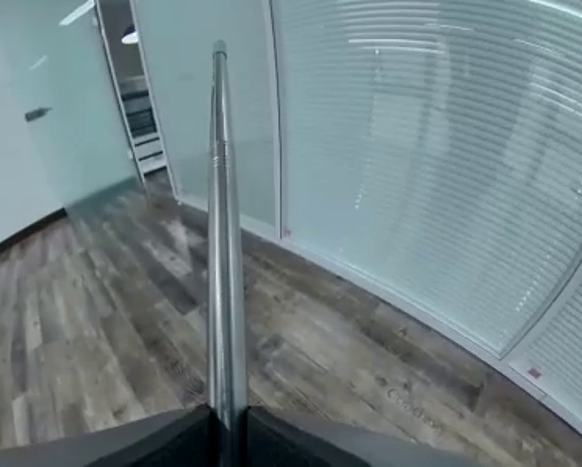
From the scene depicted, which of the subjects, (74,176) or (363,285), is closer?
(363,285)

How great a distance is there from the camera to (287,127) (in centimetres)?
92.9

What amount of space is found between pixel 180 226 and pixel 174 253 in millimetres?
295

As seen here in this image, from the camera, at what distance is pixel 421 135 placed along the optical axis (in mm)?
661

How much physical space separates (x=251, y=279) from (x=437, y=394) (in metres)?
0.784

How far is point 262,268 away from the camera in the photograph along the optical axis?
103.9 centimetres

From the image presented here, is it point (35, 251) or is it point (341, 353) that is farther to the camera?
point (35, 251)

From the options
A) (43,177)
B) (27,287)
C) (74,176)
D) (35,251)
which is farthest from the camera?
(74,176)

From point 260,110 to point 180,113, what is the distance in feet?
2.147

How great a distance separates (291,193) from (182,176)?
3.145ft

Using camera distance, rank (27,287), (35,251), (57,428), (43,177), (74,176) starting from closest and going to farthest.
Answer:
(57,428), (27,287), (35,251), (43,177), (74,176)

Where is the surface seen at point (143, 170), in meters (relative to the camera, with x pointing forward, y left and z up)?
(2.415, 1.644, 0.814)

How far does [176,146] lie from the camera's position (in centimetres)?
147.6

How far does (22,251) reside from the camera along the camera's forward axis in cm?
120.9

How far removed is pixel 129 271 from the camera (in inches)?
39.36

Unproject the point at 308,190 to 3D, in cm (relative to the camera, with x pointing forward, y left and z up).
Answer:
(99.0, -7.4, 17.3)

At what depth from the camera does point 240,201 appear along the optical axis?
50.84 inches

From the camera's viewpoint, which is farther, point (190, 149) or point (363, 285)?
point (190, 149)

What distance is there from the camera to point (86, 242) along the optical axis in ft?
4.178

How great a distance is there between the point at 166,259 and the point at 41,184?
5.810ft

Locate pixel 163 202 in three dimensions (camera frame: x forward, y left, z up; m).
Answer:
(1.743, 1.001, 0.284)

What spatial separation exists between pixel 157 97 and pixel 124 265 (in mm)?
1138

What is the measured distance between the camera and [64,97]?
1458 mm
